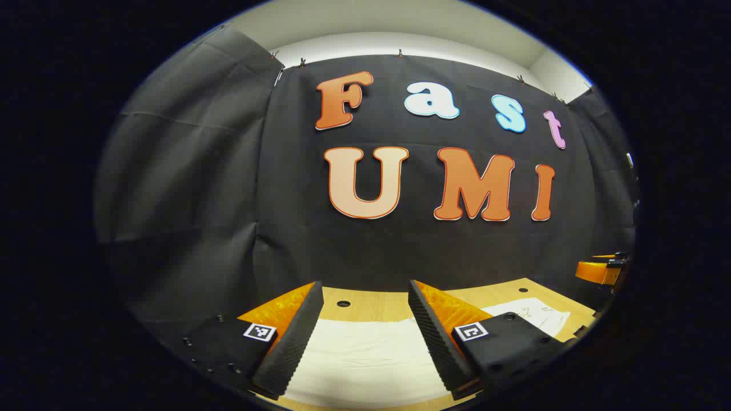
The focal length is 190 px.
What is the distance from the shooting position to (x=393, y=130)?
667mm

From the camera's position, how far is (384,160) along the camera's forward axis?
688mm

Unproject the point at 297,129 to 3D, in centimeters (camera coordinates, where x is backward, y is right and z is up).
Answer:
(-70.9, -30.9, 41.3)

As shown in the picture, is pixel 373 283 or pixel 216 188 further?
pixel 373 283

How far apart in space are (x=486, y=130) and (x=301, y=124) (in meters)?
0.80

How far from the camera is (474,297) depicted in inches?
20.46

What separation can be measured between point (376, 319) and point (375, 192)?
54.7 cm

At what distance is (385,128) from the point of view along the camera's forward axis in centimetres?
67.3

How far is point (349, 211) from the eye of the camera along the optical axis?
74.0 cm

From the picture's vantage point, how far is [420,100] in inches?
24.24

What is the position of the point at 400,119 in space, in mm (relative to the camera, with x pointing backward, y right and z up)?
(-653, 143, 422)

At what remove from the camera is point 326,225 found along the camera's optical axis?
30.73 inches

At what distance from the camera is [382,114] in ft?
2.19

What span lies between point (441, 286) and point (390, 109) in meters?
0.91

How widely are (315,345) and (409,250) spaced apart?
0.54m

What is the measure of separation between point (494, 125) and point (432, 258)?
0.69 meters

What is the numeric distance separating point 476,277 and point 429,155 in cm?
63.6

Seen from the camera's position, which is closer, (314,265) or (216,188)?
(216,188)

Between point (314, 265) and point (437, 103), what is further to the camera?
point (314, 265)

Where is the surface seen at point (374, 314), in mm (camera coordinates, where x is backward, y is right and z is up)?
(-559, 33, -431)

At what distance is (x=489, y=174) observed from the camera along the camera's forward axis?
1.912 feet
